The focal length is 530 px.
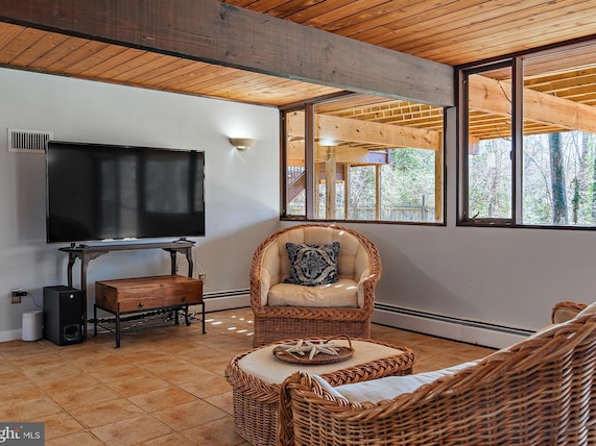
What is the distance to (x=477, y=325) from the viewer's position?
417 cm

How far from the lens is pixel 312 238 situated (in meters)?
4.72

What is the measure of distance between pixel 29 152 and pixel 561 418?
4.51m

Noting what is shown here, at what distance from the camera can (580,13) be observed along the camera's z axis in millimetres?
3069

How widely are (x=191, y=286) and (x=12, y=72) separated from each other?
89.9 inches

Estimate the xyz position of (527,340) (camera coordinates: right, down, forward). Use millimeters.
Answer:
(436, 223, 999)

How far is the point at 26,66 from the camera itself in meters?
4.36

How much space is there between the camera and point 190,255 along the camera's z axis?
496cm

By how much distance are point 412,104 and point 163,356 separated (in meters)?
2.99

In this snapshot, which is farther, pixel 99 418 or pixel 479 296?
pixel 479 296

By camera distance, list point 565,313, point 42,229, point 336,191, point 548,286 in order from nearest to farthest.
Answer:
point 565,313 → point 548,286 → point 42,229 → point 336,191

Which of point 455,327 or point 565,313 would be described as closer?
point 565,313

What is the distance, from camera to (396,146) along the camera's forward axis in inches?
190

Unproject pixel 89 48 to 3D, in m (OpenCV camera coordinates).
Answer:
(-1.51, -1.27, 3.85)

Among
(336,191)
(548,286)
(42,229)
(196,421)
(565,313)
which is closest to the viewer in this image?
(565,313)

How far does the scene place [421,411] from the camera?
1097 mm

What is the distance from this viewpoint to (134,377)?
344 cm

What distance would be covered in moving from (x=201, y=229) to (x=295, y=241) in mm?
977

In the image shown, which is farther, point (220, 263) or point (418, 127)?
point (220, 263)

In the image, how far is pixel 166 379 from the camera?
3402 mm

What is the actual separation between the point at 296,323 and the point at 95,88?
279 centimetres

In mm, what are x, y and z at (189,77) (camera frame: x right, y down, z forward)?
(-965, -1296, 4726)

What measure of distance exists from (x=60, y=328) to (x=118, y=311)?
0.47 m
